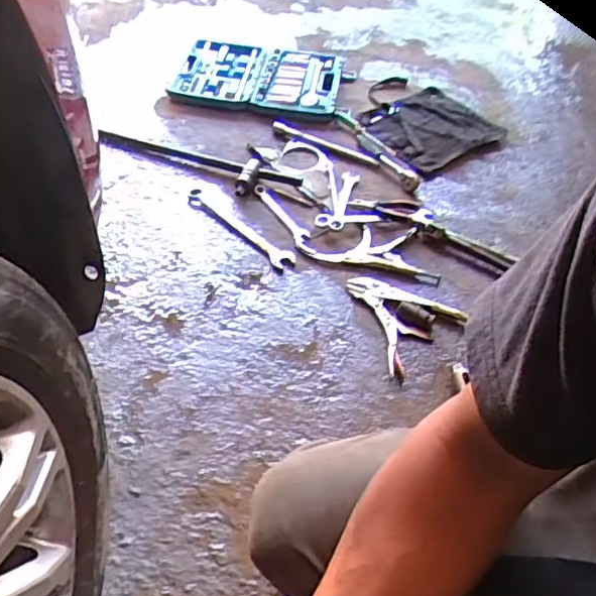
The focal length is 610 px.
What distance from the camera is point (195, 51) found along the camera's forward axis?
4.762 ft

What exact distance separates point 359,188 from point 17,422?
89.4 cm

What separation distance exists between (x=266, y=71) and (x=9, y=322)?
3.793 feet

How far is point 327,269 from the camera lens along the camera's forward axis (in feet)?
3.493

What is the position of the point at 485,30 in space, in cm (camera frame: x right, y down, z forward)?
(48.1, -68.5, 158.1)

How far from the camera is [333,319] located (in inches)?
39.49

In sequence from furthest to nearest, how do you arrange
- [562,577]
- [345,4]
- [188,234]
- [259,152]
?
[345,4], [259,152], [188,234], [562,577]

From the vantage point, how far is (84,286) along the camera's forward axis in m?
0.469

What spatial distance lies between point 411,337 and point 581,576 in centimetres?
57.0

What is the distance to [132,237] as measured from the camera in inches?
43.32

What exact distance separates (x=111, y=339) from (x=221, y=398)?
0.205m

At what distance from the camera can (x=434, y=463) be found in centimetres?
38.4

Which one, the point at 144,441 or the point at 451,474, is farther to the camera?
the point at 144,441

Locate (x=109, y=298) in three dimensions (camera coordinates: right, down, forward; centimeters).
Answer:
(-30.9, 0.0, 100.1)

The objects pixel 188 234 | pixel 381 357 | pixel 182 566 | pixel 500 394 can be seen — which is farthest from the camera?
pixel 188 234

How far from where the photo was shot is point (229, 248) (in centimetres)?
109.5

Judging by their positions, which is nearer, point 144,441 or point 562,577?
point 562,577

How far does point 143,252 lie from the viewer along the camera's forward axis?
1.075m

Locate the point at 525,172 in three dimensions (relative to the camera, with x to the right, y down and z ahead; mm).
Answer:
(468, -257, 1268)

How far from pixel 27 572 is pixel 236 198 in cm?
81.6

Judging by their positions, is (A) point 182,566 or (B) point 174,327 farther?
(B) point 174,327

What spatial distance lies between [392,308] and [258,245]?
274 millimetres

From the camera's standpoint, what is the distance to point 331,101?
135.1 centimetres
